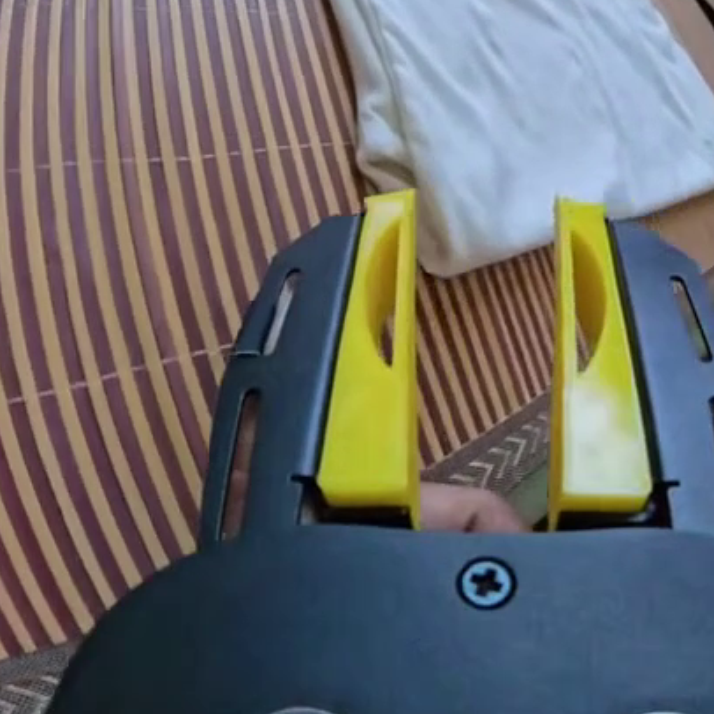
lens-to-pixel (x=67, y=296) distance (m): 0.18
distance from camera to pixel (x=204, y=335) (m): 0.21
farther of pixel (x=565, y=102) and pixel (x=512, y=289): pixel (x=565, y=102)
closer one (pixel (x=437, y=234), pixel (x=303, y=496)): pixel (x=303, y=496)
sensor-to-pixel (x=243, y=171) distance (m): 0.23
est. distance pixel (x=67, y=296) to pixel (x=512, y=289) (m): 0.24
